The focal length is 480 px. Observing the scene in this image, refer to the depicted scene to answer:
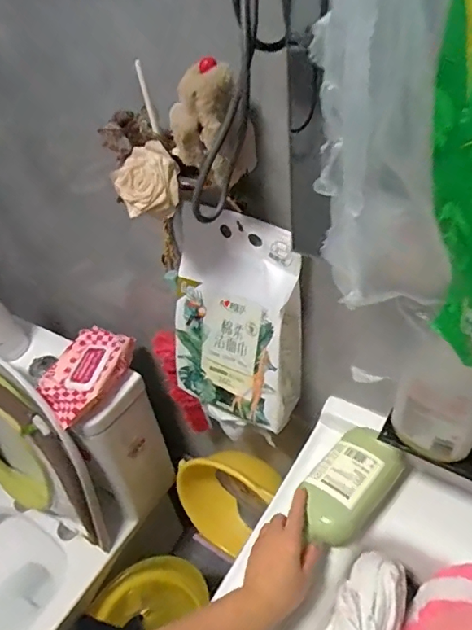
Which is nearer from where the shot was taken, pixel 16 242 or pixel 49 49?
pixel 49 49

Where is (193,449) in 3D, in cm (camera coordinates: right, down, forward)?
(-8.6, 27.2, 96.2)

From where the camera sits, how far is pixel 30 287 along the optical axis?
3.656 feet

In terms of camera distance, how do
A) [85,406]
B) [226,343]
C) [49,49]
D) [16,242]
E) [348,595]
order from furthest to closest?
[16,242] → [49,49] → [85,406] → [226,343] → [348,595]

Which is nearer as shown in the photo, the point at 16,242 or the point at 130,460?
the point at 130,460

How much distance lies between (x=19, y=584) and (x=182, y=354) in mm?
818

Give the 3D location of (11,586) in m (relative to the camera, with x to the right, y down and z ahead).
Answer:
(-0.526, 0.637, 1.117)

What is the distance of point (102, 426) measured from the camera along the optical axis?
2.821ft

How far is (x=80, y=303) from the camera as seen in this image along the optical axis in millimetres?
1148

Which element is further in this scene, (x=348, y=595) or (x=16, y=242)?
(x=16, y=242)

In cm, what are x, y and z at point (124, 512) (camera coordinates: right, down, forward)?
(-23.6, 41.6, 100.4)

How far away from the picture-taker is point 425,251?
0.312 m

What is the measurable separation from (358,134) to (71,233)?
3.058 ft

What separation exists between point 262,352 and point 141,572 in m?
0.736

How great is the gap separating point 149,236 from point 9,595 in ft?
2.951

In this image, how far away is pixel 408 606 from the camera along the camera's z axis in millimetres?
587

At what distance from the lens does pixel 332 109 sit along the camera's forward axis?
0.959ft

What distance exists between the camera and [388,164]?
11.10 inches

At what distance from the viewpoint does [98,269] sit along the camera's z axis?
44.85 inches

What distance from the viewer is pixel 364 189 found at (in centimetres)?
29.9

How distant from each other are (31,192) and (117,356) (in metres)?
0.445

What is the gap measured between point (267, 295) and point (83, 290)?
0.655 m

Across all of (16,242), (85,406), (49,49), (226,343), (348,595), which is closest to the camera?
(348,595)
